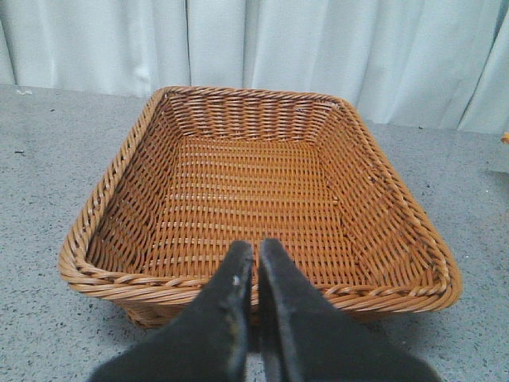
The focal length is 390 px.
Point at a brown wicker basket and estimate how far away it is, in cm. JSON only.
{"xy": [216, 167], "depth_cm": 43.0}
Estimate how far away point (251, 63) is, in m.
0.59
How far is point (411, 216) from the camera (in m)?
0.29
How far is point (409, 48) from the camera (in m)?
0.57
